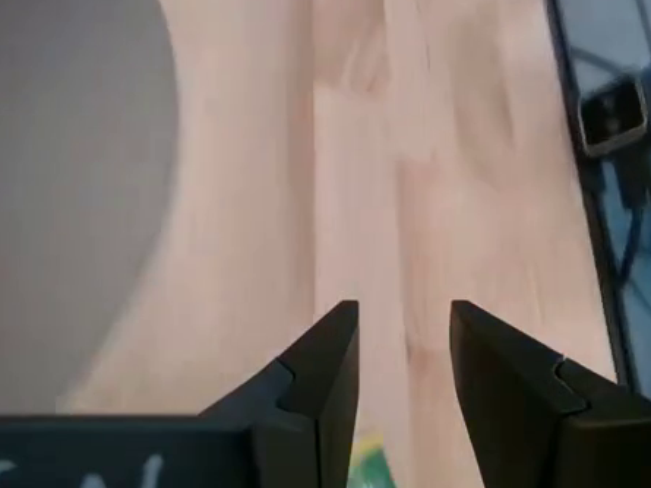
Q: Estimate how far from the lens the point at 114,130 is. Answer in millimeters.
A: 198 mm
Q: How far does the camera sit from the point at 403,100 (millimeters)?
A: 267 mm
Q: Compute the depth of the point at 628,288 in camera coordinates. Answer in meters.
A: 0.296 m
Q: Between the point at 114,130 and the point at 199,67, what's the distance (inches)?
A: 2.0 in
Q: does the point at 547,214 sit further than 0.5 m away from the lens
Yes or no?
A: no
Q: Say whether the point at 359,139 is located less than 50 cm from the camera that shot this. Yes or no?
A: yes
